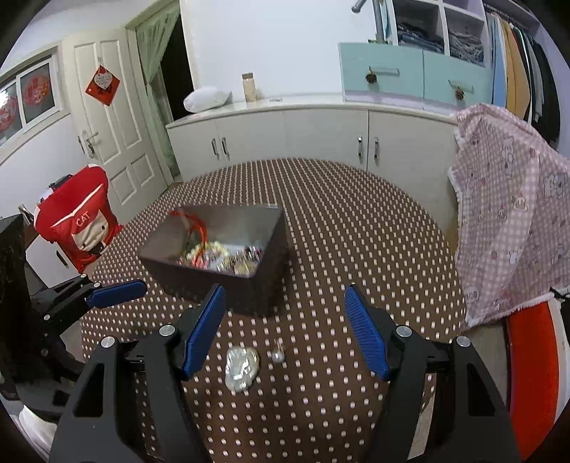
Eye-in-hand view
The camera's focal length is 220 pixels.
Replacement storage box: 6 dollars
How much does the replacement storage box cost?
6 dollars

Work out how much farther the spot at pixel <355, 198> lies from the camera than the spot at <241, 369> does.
approximately 180 mm

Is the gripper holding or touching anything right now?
No, the gripper doesn't appear to be holding anything.

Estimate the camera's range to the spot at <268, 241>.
approximately 186 mm

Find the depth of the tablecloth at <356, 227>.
approximately 283 mm

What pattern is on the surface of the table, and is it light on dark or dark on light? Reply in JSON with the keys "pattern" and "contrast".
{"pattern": "rows of small repeated marks", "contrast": "light on dark"}

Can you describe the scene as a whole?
A gripper with blue fingers is over a table in a room with white walls and a white door. On the table are a dark open box with assorted things inside and a couple of small items in front of it. Behind the table are pale cupboards, and clothes hang on the right.

